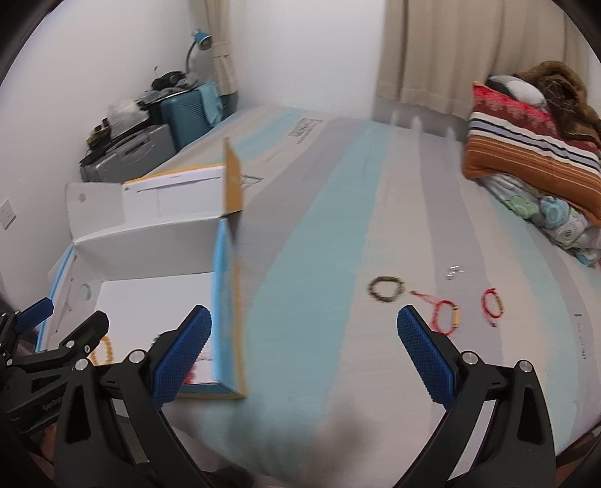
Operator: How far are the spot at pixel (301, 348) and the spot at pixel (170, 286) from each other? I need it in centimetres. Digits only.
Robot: 25.2
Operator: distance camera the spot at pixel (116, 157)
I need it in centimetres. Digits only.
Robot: 62.0
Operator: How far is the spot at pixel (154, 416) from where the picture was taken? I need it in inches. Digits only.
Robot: 1.5
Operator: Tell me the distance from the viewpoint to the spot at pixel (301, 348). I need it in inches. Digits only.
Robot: 11.6
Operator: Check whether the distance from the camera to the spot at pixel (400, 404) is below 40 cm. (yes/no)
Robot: Yes
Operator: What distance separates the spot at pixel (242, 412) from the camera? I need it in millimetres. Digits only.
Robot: 229
